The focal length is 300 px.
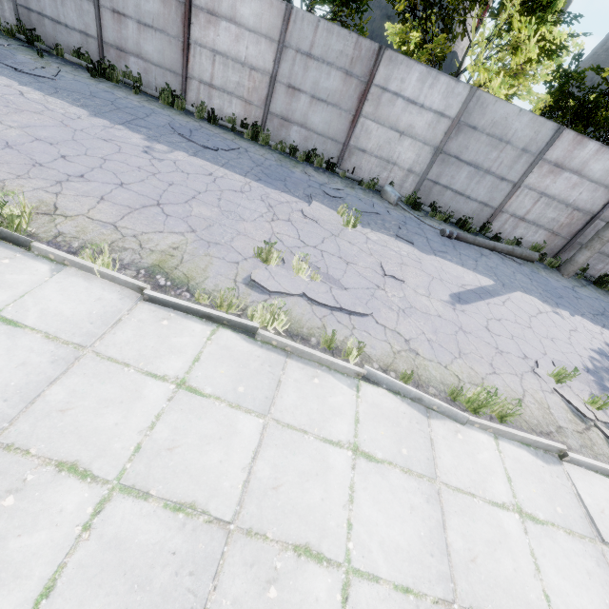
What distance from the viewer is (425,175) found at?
10906 mm

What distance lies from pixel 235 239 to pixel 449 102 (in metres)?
8.75

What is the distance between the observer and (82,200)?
197 inches

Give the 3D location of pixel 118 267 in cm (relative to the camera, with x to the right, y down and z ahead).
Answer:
(-254, -50, 415)

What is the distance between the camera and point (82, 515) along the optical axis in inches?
87.7

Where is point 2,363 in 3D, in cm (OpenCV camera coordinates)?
(-278, 55, 280)

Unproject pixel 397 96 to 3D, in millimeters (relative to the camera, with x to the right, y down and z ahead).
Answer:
(2975, -6668, 9766)

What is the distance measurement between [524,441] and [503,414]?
38 centimetres

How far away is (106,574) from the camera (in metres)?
2.05

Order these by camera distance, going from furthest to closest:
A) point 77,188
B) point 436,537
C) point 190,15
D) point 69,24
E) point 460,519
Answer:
point 69,24 → point 190,15 → point 77,188 → point 460,519 → point 436,537

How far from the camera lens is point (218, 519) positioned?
2465mm

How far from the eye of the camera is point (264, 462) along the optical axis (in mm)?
2904

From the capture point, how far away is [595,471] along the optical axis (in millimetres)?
4234

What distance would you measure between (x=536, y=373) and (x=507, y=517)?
3.22m

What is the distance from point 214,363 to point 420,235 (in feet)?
25.1

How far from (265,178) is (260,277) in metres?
4.69

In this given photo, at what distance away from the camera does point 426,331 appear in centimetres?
545

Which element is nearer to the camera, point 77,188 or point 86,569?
point 86,569

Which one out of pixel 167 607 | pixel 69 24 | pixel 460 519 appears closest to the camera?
pixel 167 607

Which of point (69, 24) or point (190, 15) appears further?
point (69, 24)

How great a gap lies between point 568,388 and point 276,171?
28.5 ft

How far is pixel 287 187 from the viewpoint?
844 cm

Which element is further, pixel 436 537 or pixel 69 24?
pixel 69 24
